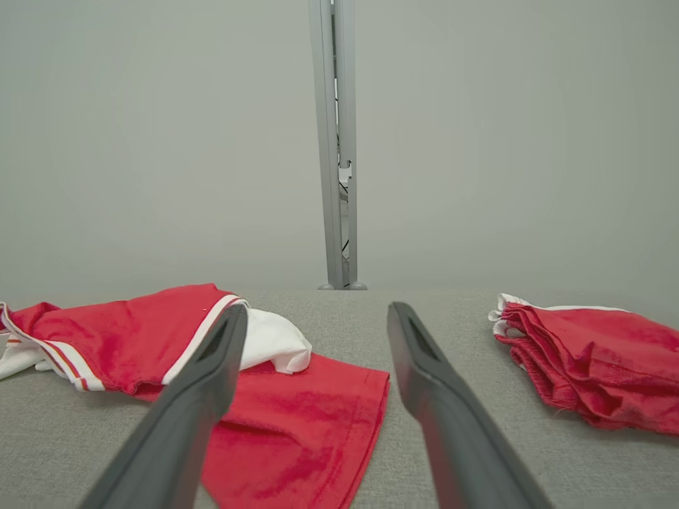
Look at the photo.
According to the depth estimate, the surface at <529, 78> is 62.4 cm from the camera.
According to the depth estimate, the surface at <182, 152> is 69.7 cm from the camera.
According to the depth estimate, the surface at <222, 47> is 63.1 cm from the camera.
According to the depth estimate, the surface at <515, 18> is 59.7 cm from the camera.
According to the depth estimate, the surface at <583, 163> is 66.3 cm from the camera.
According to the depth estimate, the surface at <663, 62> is 60.1 cm from the camera.
